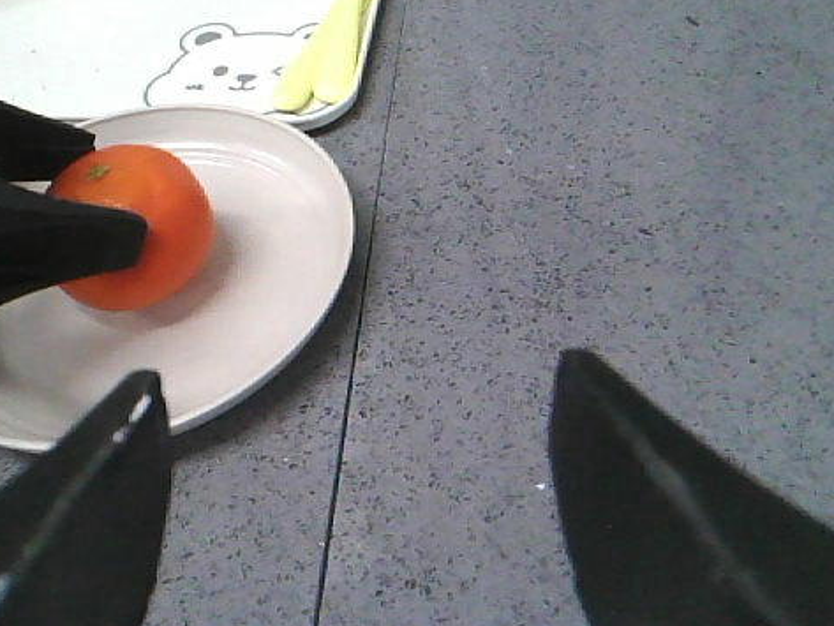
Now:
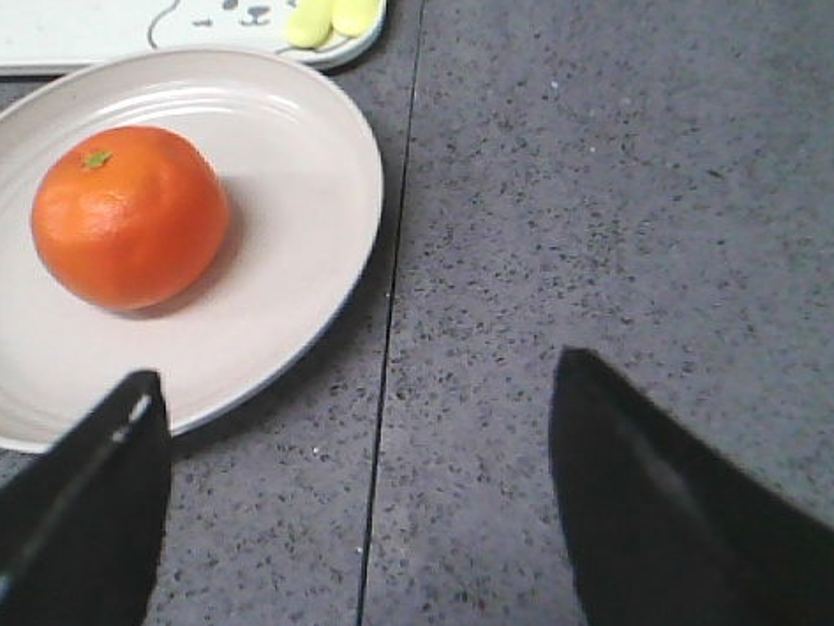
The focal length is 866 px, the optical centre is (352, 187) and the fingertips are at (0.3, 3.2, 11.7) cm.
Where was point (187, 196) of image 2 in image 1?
[180, 210]
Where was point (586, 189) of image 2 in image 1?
[533, 241]
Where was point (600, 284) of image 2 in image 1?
[542, 322]
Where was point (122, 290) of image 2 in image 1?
[115, 295]
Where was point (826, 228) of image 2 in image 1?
[739, 280]
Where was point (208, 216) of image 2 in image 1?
[198, 233]
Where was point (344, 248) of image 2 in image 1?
[317, 282]
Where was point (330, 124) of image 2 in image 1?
[309, 177]
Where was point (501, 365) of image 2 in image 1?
[453, 390]
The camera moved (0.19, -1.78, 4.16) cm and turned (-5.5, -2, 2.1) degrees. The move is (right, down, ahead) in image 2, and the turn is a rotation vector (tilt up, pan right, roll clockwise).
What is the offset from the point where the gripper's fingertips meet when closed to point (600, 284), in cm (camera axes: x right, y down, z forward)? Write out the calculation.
Same point in image 1: (542, 322)
Lens distortion: small
With the camera's turn undone = (542, 322) rotated by (5.5, 2, -2.1) degrees = (575, 231)
Disparity in y = 231 - 284 = -53 px
Pixels from centre = 231 - 187 = 44 px
Depth = (focal length * move down - pixels from centre * move ahead) / disparity = (866 * (-1.78) - 44 * 4.16) / (-53) = (-1541.48 - 183.04) / (-53) = -1724.52 / (-53) = 32.5 cm
Right of the camera = (x - centre x) * depth / focal length = (600 - 352) * 32.5 / 866 = 9.3 cm
Down from the camera = (y - centre y) * depth / focal length = (284 - 187) * 32.5 / 866 = 3.6 cm
Offset = (right, down, depth) - fingertips = (9.3, 3.6, 32.5) - (0.3, 3.2, 11.7) = (9.0, 0.4, 20.8) cm
Is that point where the fingertips would close? no
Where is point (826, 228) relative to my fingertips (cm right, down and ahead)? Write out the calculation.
Same point in image 1: (739, 280)
Lens distortion: small
With the camera's turn undone = (739, 280) rotated by (5.5, 2, -2.1) degrees = (776, 182)
Disparity in x = 776 - 826 = -50 px
Pixels from centre = 776 - 352 = 424 px
Depth = (focal length * move right - pixels from centre * move ahead) / disparity = (866 * 0.19 - 424 * 4.16) / (-50) = (164.54 - 1763.84) / (-50) = -1599.3 / (-50) = 32.0 cm
Right of the camera ≈ 17.3 cm
Down from the camera ≈ 1.5 cm
Offset = (right, down, depth) - fingertips = (17.3, 1.5, 32.0) - (0.3, 3.2, 11.7) = (17.0, -1.7, 20.3) cm
Is that point where the fingertips would close? no
